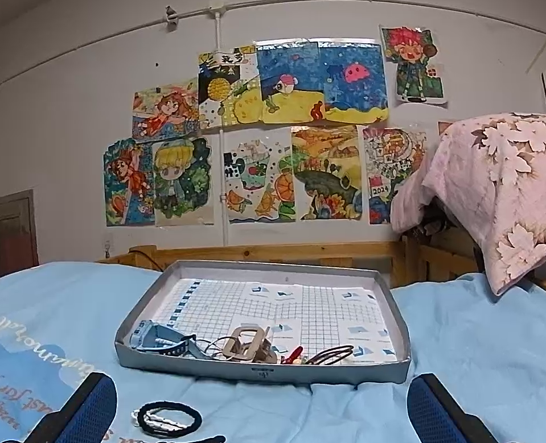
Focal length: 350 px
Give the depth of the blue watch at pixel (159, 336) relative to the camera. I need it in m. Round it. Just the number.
0.4
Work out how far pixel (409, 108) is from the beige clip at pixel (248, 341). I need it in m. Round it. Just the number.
1.2
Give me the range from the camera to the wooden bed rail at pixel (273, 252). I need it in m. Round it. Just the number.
1.3
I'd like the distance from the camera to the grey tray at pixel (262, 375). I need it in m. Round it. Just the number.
0.3
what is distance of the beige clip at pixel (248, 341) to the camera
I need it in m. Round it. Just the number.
0.4
